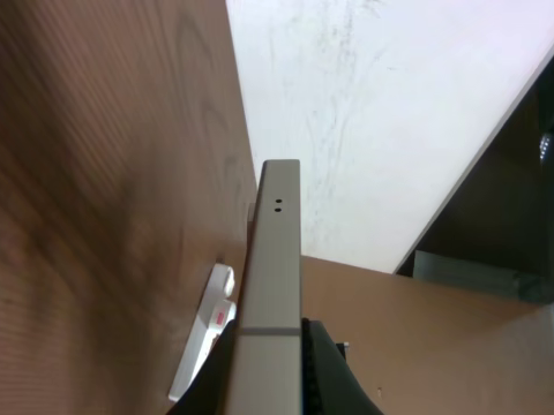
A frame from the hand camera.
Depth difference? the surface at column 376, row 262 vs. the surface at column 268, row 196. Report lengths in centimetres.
85.6 centimetres

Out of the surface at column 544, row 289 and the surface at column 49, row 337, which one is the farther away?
the surface at column 544, row 289

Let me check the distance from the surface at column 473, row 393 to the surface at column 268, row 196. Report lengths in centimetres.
95.4 centimetres

